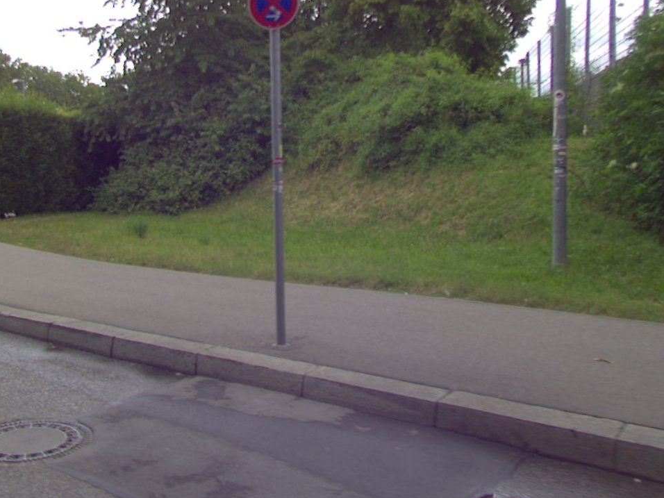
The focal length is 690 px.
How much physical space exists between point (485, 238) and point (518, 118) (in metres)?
5.18

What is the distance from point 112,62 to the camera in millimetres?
25320

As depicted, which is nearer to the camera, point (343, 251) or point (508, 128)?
point (343, 251)

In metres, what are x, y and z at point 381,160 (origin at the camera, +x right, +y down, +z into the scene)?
(1.17, -2.10, 17.19)

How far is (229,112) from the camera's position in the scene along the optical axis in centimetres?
2392

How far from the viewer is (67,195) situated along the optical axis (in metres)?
24.6

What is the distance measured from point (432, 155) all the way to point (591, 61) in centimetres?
594

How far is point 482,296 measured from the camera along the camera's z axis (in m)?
7.72

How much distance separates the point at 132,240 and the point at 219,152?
8.02m

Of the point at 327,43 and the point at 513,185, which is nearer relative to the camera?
the point at 513,185

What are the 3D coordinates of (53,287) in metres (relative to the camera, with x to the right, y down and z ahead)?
(-3.63, 0.52, 8.70)

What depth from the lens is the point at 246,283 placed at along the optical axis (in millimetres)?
8878

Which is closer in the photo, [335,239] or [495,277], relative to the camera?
[495,277]

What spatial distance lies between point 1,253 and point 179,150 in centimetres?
1076

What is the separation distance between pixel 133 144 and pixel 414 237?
1466 centimetres

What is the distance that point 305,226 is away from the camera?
1656 centimetres

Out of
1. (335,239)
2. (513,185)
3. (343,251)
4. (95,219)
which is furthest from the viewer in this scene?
(95,219)

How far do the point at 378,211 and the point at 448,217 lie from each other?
2.45 m

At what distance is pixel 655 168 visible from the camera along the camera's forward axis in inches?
445

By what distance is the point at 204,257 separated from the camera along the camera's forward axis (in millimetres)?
11336

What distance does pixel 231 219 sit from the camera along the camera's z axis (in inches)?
755

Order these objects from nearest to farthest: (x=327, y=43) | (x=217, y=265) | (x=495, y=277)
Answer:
1. (x=495, y=277)
2. (x=217, y=265)
3. (x=327, y=43)

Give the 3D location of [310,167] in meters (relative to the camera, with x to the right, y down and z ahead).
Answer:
(-0.66, -2.35, 20.68)
